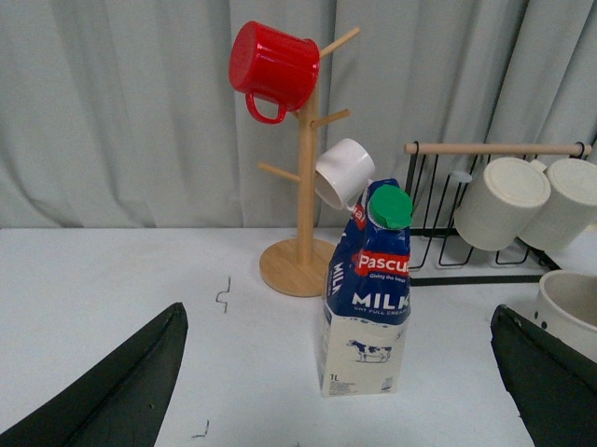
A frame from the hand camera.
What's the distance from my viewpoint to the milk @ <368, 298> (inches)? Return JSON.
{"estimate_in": 11.0}
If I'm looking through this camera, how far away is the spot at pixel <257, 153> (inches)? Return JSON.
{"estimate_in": 20.8}
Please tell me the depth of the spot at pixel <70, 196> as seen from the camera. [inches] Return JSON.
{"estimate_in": 22.5}
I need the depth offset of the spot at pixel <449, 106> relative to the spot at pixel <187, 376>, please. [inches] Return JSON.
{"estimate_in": 5.2}
